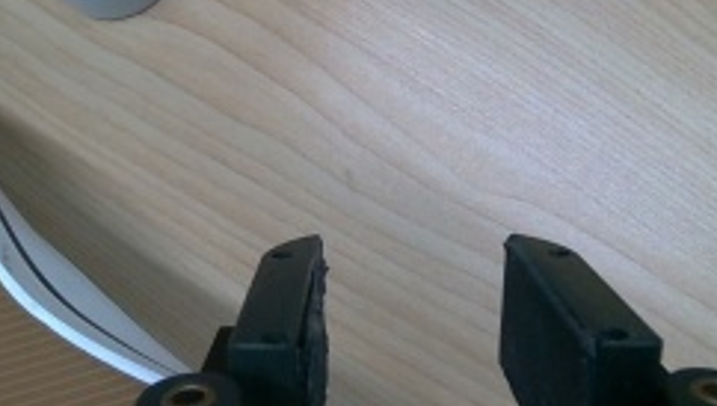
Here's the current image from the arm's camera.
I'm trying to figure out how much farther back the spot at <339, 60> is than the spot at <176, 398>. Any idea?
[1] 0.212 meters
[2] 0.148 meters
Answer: [2] 0.148 meters
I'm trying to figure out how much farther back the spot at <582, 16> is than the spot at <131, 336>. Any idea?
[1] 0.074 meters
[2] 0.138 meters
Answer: [1] 0.074 meters
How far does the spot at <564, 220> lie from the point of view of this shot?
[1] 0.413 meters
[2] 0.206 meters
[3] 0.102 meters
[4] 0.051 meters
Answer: [2] 0.206 meters
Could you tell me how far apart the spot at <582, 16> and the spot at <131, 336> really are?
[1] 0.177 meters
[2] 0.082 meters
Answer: [1] 0.177 meters
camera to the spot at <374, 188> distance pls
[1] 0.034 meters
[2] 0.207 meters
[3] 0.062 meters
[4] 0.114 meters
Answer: [2] 0.207 meters
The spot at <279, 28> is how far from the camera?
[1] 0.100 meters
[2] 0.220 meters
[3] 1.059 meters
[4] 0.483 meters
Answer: [2] 0.220 meters
